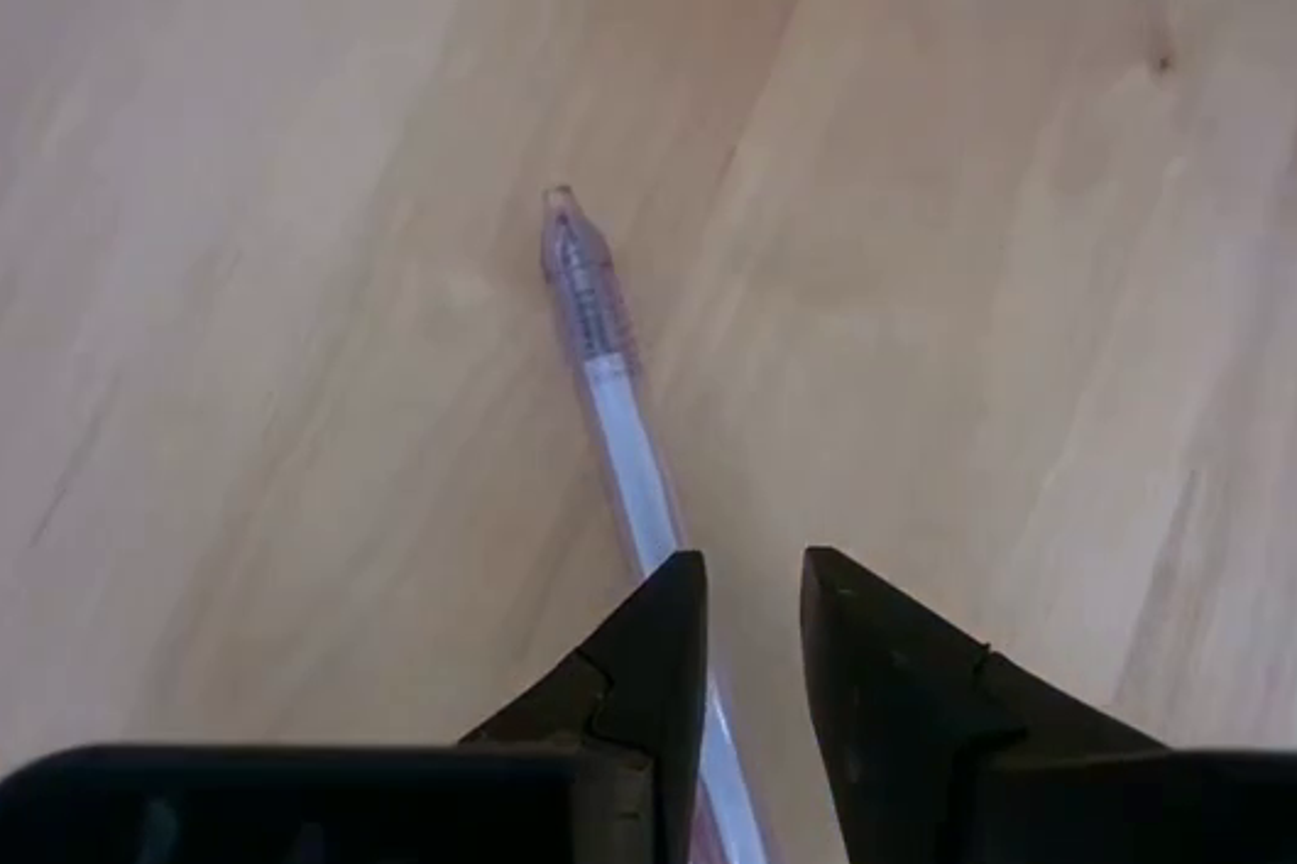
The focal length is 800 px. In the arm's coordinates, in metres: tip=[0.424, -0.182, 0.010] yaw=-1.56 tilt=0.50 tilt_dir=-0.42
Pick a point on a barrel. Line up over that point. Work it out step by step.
Barrel: at (666, 527)
Going straight down, the gripper lands at: (717, 583)
Error right in the picture ≈ -0.008 m
Error up in the picture ≈ 0.008 m
Picture right, in the arm's axes = (cos(yaw), sin(yaw)) = (cos(-1.56), sin(-1.56)) = (0.011, -1.000)
Picture up, in the arm's axes = (-sin(yaw), cos(yaw)) = (1.000, 0.011)
Move = error right × picture right + error up × picture up = -0.008 × (0.011, -1.000) + 0.008 × (1.000, 0.011) = (0.008, 0.008) m
Target = tip + move = (0.424, -0.182) + (0.008, 0.008) = (0.432, -0.174) m
Distance to move = √(0.008² + 0.008²) = 0.011 m
Lined up already (within 0.02 m)? 0.011 < 0.02, so yes
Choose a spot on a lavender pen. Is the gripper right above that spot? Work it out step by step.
Lavender pen: at (605, 368)
Going straight down, the gripper lands at: (717, 583)
Error right in the picture ≈ -0.017 m
Error up in the picture ≈ 0.031 m
Picture right, in the arm's axes = (cos(yaw), sin(yaw)) = (cos(-1.56), sin(-1.56)) = (0.011, -1.000)
Picture up, in the arm's axes = (-sin(yaw), cos(yaw)) = (1.000, 0.011)
Move = error right × picture right + error up × picture up = -0.017 × (0.011, -1.000) + 0.031 × (1.000, 0.011) = (0.031, 0.017) m
Target = tip + move = (0.424, -0.182) + (0.031, 0.017) = (0.455, -0.165) m
Distance to move = √(0.031² + 0.017²) = 0.035 m
Lined up (within 0.02 m)? 0.035 ≥ 0.02, so no
